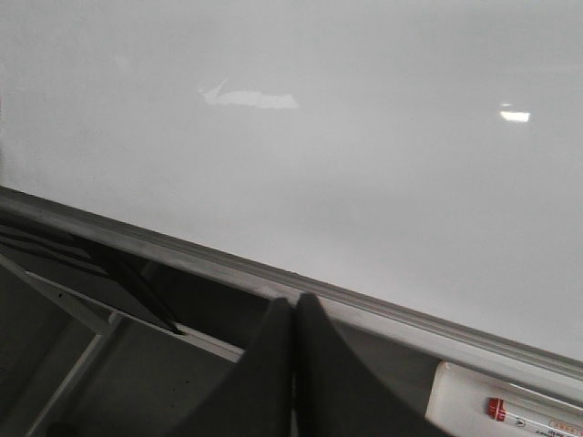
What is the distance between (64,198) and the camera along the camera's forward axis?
340 millimetres

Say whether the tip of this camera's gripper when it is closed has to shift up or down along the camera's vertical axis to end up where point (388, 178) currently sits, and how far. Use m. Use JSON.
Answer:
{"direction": "up", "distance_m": 0.046}

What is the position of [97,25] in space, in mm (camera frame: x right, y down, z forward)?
(-123, -114, 280)

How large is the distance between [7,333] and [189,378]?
484 mm

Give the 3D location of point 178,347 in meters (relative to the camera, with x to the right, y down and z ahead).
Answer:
(-0.322, 0.384, 1.243)

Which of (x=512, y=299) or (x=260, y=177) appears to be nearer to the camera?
(x=512, y=299)

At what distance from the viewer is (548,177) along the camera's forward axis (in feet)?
0.595

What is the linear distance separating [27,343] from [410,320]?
1.315 m

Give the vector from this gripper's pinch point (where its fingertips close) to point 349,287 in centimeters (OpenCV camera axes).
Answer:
(2.8, 1.0, 12.1)

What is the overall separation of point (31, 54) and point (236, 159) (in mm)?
184

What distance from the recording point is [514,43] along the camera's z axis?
0.578ft

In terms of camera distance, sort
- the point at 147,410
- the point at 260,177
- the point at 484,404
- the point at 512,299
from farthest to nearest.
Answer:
the point at 147,410
the point at 484,404
the point at 260,177
the point at 512,299

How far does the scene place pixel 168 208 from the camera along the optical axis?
0.951 ft

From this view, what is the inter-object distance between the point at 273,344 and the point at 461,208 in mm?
140

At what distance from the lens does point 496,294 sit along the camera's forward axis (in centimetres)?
20.3

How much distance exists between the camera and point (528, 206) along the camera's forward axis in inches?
7.38

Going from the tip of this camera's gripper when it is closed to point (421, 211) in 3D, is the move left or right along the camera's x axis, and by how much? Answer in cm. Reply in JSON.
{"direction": "right", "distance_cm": 5.9}

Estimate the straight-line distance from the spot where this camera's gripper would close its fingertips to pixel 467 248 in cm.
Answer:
11.7

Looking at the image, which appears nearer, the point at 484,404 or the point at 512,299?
the point at 512,299

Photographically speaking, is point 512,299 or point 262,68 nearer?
point 512,299

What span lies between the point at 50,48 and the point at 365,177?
23.9 centimetres

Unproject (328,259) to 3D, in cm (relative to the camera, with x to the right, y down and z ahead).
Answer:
(1.8, 2.7, 24.1)

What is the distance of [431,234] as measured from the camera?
0.688 ft

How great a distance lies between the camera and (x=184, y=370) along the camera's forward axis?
1202 millimetres

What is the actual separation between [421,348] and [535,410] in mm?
161

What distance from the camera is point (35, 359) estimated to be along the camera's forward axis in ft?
4.160

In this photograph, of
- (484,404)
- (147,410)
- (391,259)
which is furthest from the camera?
(147,410)
